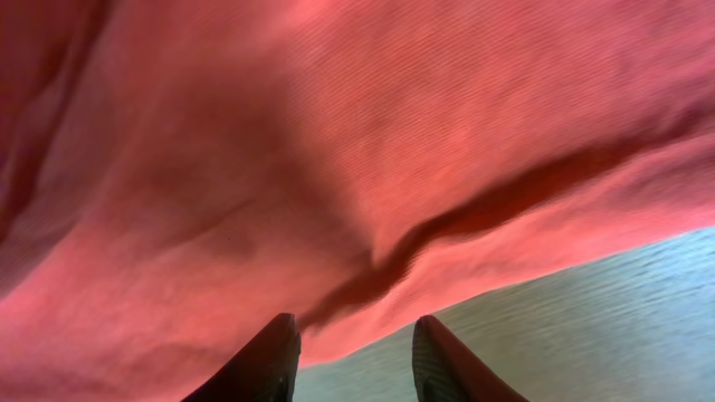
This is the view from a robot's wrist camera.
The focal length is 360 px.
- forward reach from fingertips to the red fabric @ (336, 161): 2 centimeters
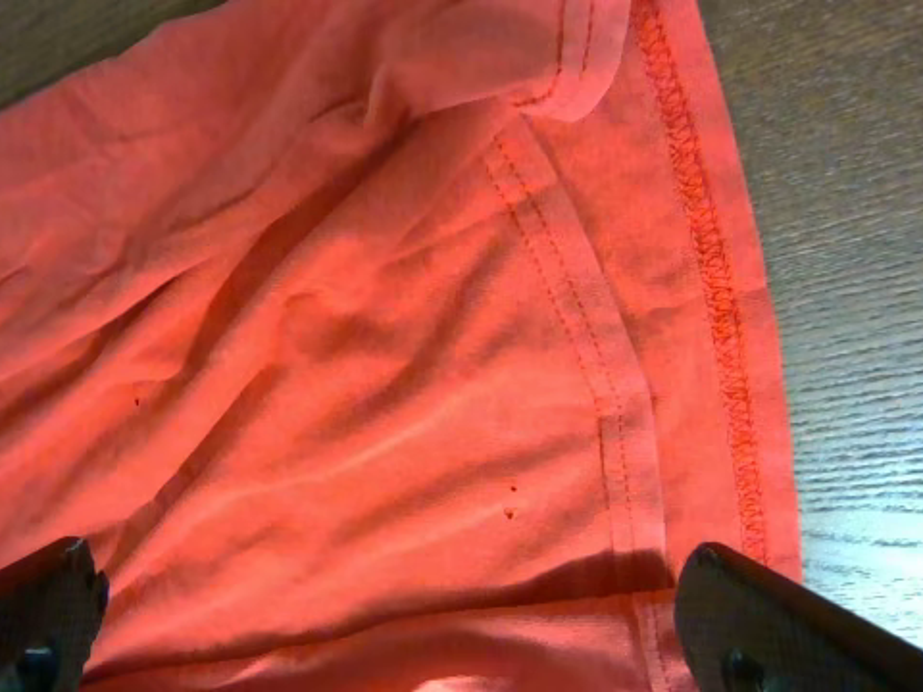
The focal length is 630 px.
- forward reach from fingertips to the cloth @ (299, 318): 11 centimeters
